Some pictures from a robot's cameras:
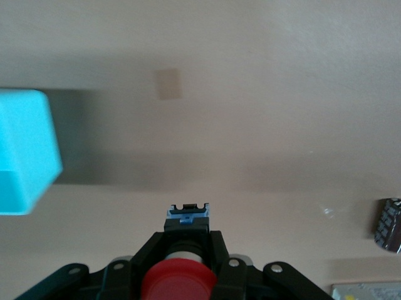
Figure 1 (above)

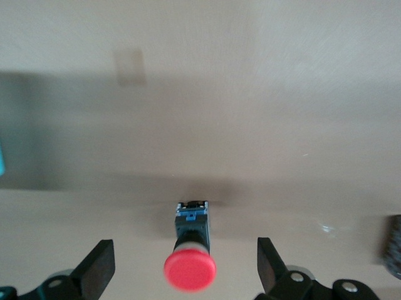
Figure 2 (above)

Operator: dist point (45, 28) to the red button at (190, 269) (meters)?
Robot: 0.226 meters
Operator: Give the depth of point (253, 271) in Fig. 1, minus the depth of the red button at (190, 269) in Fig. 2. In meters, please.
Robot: -0.075 meters
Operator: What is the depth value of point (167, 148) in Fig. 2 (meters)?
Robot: 0.231 meters
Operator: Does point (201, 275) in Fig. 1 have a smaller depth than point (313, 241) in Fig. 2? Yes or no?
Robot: yes
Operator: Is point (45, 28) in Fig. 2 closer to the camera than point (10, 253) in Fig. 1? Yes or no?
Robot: yes
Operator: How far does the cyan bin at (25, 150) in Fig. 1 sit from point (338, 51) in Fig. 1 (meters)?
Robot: 0.305 meters
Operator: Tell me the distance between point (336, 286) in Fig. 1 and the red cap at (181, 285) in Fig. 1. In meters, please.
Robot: 0.363 meters
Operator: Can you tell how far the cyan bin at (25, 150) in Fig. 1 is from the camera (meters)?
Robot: 0.212 meters
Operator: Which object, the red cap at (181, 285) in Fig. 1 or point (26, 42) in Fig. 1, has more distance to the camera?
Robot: point (26, 42) in Fig. 1
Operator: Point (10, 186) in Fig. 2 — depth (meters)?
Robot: 0.244 meters
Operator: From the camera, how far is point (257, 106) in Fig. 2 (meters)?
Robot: 0.219 meters
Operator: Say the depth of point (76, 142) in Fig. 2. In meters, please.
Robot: 0.230 meters
